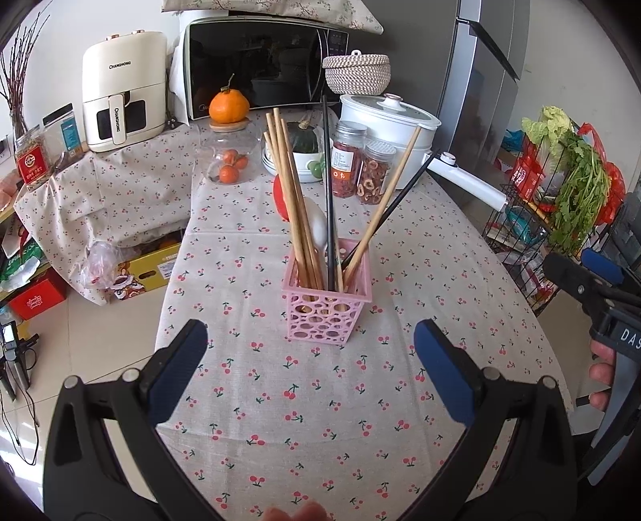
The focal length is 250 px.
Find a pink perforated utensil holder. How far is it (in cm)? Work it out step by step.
Location: (327, 305)
Edges: (284, 299), (372, 298)
Size in the image = √((372 - 284)² + (299 - 298)²) = 88 px
True size ≈ 7.7 cm
Distance from the camera = focal length · true size / size in the image = 250 · 7.7 / 88 = 21.9 cm
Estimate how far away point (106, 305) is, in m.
0.561
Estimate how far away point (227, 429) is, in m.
0.187
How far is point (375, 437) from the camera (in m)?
0.191
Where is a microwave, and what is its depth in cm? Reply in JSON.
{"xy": [265, 64], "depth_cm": 46.9}
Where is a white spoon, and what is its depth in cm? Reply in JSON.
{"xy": [317, 229], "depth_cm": 23.2}
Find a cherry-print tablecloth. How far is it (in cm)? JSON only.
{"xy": [321, 401], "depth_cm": 22.0}
